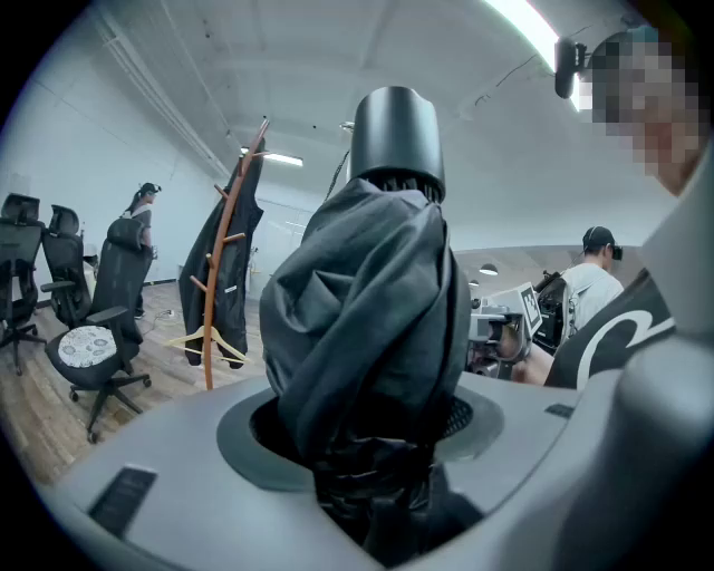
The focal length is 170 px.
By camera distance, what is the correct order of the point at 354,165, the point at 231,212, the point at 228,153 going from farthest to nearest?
the point at 228,153 → the point at 231,212 → the point at 354,165

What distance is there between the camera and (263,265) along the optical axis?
365.7 centimetres

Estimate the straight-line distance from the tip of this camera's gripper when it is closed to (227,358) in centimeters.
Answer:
93.4

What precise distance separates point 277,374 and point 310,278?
0.048 m

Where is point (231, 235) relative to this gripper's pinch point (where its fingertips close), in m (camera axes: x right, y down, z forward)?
(-0.555, -0.265, 0.499)

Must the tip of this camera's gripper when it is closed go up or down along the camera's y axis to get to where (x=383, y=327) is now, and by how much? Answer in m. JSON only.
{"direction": "up", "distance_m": 0.037}

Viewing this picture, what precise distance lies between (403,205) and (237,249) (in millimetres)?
807

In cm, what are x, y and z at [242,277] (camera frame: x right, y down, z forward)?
(-54.8, -3.7, 70.3)

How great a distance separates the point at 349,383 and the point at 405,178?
10.1cm

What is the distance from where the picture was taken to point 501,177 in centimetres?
209.4

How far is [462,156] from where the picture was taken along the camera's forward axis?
2267 mm

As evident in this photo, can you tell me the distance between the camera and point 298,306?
7.2 cm

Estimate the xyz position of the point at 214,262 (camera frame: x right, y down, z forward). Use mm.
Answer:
(-599, -93, 572)

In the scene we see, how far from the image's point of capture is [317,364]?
0.061m

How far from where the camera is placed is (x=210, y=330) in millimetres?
600

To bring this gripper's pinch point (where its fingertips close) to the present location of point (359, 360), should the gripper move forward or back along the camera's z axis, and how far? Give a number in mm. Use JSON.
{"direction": "back", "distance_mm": 49}

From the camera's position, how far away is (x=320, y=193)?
3732 millimetres

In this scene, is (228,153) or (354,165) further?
(228,153)

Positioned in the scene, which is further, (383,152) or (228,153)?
(228,153)

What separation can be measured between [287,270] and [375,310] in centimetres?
4.3

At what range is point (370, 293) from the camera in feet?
0.205

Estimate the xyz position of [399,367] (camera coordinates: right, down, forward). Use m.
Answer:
(0.017, 0.033, 0.063)

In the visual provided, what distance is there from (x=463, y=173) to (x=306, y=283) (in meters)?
3.927

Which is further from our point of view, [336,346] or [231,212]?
[231,212]

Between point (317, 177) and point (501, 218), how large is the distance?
3986 millimetres

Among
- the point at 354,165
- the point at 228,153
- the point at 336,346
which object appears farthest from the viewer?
the point at 228,153

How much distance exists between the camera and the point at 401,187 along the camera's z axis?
0.080 m
